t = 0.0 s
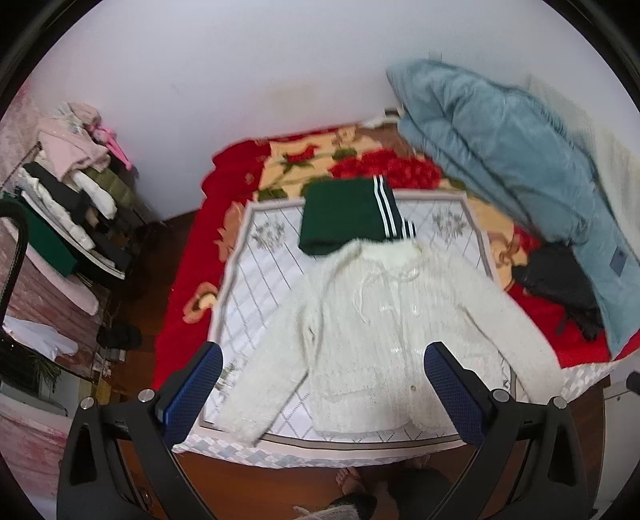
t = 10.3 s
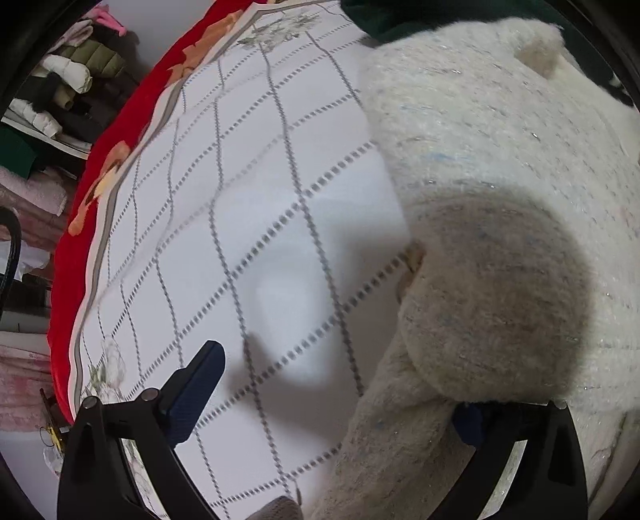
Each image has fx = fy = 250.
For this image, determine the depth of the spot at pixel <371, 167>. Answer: I'd say 124 millimeters.
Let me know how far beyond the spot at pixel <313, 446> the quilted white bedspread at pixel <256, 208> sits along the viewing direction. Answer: The gap is 38 millimeters.
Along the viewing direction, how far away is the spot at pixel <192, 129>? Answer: Somewhere near 188 millimeters.
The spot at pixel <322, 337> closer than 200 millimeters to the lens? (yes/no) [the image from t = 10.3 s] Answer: Yes.
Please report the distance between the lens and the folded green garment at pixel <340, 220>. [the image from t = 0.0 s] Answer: 685 millimeters, roughly.
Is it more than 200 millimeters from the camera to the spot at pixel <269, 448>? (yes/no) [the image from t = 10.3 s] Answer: No.
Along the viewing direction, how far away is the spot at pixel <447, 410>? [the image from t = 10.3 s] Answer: It's about 68 millimeters away.
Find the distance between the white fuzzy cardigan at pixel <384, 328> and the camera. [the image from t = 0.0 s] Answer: 581 millimeters or so.
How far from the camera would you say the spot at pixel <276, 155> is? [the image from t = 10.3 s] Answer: About 147 millimeters.
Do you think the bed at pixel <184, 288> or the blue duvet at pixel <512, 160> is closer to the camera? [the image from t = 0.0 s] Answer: The blue duvet, I think.
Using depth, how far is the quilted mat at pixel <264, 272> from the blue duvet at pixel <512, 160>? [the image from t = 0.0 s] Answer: Around 882 millimeters.
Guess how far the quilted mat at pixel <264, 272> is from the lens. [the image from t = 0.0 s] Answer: 733 millimeters, roughly.
